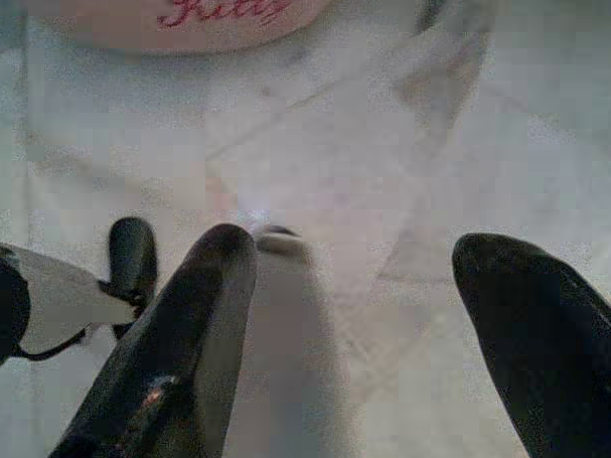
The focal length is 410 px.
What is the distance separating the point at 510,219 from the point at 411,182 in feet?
0.569

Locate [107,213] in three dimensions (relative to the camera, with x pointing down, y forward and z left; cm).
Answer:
(-2.3, 60.6, 29.7)

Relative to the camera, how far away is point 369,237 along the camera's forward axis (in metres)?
0.634

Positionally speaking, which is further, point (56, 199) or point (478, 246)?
point (56, 199)

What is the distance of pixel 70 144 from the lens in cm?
59.5

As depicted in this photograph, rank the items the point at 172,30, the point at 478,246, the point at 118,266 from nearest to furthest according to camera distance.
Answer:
the point at 478,246, the point at 172,30, the point at 118,266

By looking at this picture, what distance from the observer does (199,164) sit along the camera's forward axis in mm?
611

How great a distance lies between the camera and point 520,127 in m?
0.647

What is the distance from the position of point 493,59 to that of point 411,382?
20.72 inches

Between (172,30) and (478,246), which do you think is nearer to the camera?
(478,246)

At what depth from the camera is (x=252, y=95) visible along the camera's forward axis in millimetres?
608

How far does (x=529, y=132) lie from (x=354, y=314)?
0.403m

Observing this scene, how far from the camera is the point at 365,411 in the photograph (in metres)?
0.645

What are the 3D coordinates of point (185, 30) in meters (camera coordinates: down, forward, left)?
(-0.252, 0.509, 0.152)

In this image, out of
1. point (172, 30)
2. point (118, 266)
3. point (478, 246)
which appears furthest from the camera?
point (118, 266)

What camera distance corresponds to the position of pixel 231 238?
0.297ft

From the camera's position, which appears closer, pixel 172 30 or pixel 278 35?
pixel 172 30

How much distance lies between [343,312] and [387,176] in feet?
0.726

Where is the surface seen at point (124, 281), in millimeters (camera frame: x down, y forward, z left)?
(75, 581, 259)

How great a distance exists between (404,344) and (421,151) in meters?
0.304

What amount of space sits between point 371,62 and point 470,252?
59.3 centimetres

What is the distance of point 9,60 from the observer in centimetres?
58.2

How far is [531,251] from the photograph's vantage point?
0.082 metres
